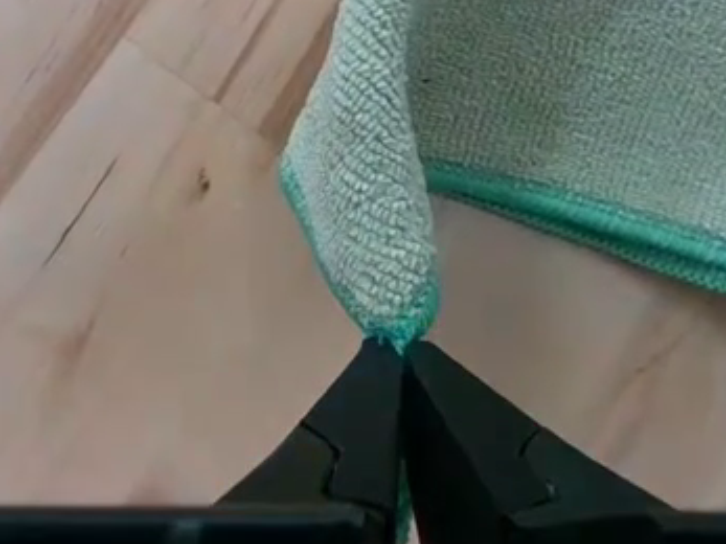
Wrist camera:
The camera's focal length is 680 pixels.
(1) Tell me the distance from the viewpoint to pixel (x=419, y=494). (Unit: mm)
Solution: 89
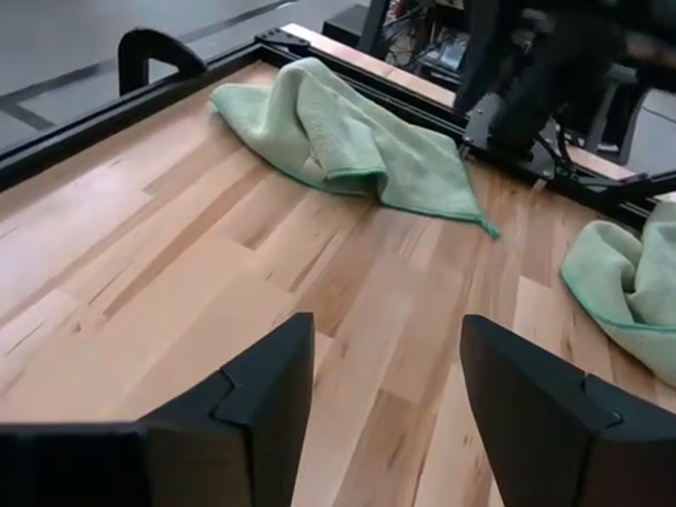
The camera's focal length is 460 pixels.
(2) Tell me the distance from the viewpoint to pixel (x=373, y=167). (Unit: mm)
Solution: 443
